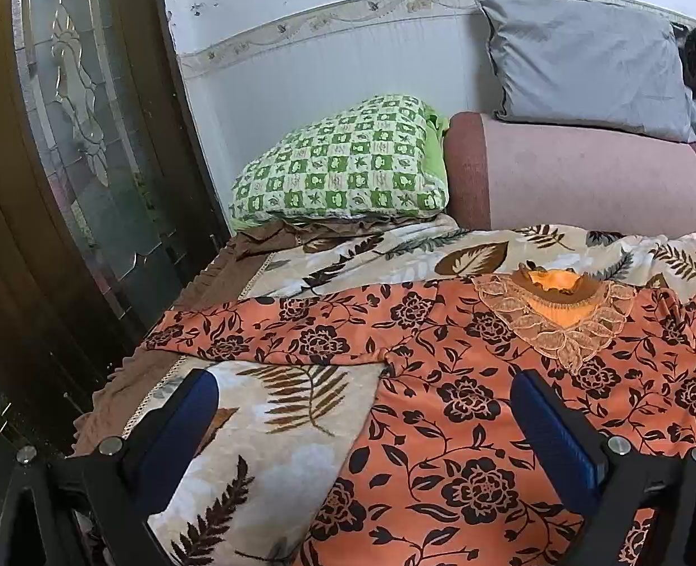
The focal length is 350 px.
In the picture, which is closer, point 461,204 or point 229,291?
point 229,291

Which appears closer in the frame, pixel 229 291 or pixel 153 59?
pixel 229 291

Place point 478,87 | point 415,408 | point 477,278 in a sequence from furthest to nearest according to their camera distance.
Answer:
point 478,87, point 477,278, point 415,408

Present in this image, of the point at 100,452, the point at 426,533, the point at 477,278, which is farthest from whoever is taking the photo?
the point at 477,278

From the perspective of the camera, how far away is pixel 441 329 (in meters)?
0.478

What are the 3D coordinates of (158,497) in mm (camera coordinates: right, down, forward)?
(-48, 54, 65)

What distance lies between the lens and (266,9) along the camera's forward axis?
2.678ft

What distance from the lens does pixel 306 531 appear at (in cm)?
27.5

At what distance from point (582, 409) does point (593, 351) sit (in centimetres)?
10.1

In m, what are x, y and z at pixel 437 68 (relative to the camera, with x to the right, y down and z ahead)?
(0.247, -0.600, 0.807)

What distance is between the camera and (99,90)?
675 millimetres

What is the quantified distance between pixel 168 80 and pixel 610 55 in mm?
1317

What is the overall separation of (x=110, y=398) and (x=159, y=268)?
65.3cm

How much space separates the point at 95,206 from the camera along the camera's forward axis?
2.492ft

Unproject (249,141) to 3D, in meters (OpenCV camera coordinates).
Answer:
(-0.358, -0.501, 1.128)

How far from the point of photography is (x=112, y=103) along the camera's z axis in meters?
0.734

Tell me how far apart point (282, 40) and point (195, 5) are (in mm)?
406

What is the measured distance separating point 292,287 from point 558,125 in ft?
2.390

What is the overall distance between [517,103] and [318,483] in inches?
33.78

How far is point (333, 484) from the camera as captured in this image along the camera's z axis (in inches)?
12.21

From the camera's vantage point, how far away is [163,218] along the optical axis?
3.323 ft

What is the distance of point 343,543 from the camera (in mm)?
259

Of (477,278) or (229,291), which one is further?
(229,291)
